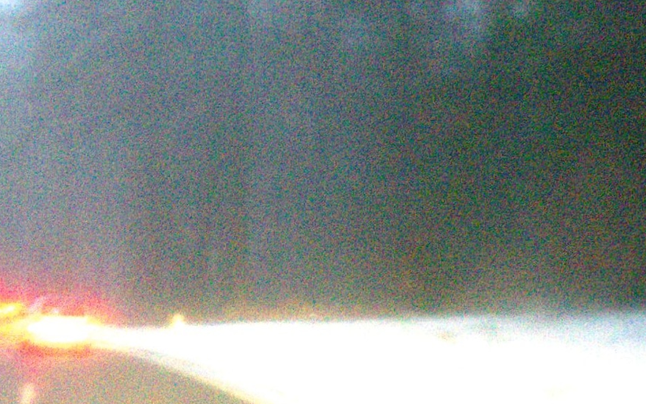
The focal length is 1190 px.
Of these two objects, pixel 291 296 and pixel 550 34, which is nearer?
pixel 550 34

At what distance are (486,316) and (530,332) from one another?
295cm

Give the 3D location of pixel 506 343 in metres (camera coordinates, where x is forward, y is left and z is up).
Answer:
(16.62, -2.53, -1.87)

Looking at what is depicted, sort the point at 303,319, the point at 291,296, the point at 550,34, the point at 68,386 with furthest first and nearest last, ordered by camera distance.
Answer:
the point at 291,296
the point at 303,319
the point at 550,34
the point at 68,386

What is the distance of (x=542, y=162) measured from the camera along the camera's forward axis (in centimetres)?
1967

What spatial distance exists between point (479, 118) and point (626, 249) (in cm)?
749

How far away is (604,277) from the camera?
55.9 ft

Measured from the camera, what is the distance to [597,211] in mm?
17685

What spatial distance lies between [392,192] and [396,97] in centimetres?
241

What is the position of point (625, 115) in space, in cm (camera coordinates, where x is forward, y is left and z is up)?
(1756, -430, 116)

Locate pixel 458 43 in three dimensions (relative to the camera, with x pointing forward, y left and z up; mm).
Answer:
(27470, -3023, 3379)

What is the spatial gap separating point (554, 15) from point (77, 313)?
15.0 meters

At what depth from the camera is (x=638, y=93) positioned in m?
18.3

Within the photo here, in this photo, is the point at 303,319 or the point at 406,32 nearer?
the point at 406,32

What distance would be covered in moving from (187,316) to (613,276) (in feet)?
49.3

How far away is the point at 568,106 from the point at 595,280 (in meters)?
3.38

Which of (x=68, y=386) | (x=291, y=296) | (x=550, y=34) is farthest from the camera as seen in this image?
(x=291, y=296)

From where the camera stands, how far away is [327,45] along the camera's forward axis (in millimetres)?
24833

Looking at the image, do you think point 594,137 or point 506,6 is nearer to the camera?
point 594,137

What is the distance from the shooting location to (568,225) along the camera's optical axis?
18258mm

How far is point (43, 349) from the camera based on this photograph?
1126 inches

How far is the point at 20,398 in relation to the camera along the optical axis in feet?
53.7

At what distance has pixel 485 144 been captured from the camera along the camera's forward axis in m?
25.0
